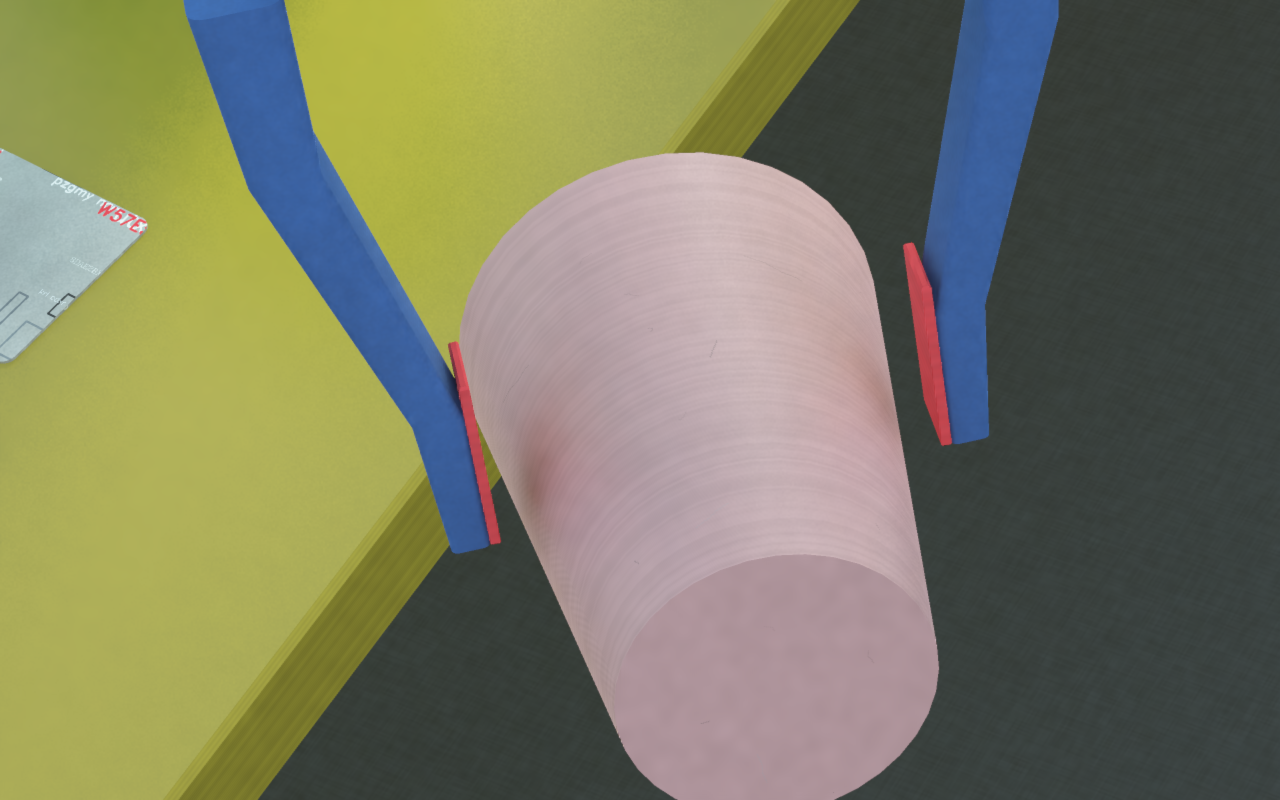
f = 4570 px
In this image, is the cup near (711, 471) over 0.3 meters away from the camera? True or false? True.
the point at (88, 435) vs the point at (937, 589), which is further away The point at (937, 589).
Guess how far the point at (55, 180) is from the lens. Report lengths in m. 1.15 meters.
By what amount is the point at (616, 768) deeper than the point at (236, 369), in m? 0.75 meters.
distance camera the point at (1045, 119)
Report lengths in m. 2.05 meters.
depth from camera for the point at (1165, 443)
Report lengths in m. 1.91 meters.
